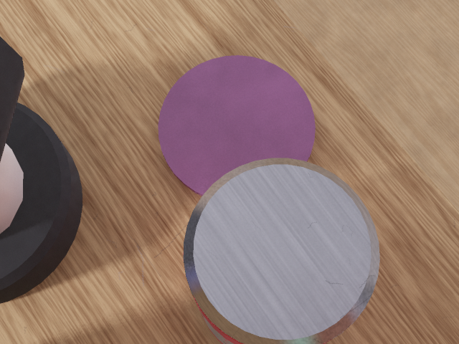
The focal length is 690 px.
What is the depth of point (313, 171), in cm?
26.5
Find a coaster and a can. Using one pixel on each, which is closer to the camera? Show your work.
Coaster: at (233, 119), depth ≈ 38.6 cm
Can: at (280, 254), depth ≈ 25.6 cm
Comparison: 25.6 < 38.6
Answer: can
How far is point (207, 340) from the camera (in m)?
0.35
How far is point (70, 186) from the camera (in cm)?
34.7
